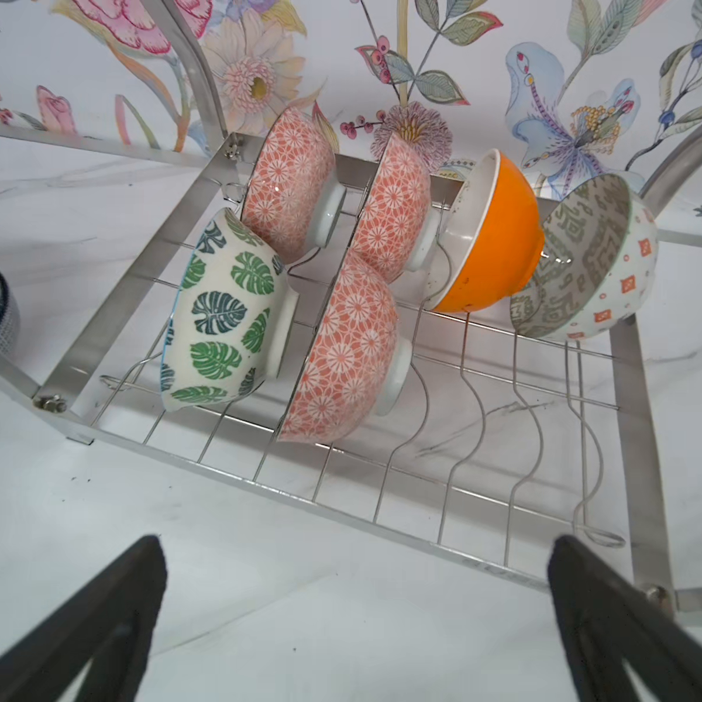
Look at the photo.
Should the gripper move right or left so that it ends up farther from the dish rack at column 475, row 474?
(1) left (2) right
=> 1
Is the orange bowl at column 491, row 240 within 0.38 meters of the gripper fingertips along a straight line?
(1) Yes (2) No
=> 1
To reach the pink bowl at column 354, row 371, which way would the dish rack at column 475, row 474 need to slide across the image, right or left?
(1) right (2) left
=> 2
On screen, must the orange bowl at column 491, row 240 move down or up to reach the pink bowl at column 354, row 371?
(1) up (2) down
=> 2
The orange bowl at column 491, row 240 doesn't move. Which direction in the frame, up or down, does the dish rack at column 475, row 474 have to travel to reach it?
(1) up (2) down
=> 1
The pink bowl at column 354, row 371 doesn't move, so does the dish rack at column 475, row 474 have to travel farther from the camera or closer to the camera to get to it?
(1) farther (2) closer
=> 2
